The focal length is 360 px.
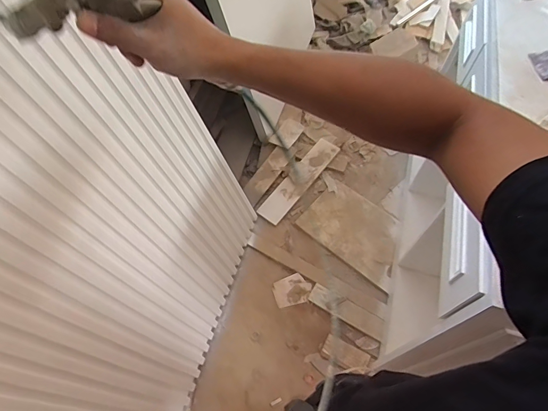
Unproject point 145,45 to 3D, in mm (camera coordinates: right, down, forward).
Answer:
(-111, -138, 306)

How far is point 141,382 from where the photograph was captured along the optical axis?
107.5 cm

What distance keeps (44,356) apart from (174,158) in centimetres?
62.4

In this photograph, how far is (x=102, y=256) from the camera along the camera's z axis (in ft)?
2.905

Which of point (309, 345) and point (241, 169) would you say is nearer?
point (309, 345)

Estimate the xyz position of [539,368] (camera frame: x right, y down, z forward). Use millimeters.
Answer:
(152, 94, 207)

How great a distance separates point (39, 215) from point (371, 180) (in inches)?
59.01

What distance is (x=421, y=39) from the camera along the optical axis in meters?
2.439

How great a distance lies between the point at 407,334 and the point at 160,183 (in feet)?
3.264

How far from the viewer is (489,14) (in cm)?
118.5

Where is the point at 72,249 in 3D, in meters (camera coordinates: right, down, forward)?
(-0.457, 0.100, 0.807)

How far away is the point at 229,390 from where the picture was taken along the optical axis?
1371mm

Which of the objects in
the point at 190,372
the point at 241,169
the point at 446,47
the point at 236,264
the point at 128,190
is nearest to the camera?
the point at 128,190

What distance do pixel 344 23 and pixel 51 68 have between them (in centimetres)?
220.7

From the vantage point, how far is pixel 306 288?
1.540 metres

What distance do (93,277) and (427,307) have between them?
1.042 m

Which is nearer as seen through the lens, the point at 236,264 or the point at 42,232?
the point at 42,232

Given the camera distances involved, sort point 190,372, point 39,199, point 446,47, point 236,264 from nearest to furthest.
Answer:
point 39,199
point 190,372
point 236,264
point 446,47

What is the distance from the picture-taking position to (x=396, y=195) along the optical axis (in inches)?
72.48

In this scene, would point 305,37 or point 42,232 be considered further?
point 305,37

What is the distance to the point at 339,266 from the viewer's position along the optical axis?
159.5 centimetres

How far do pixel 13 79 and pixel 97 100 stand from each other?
7.66 inches

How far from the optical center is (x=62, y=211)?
0.780m
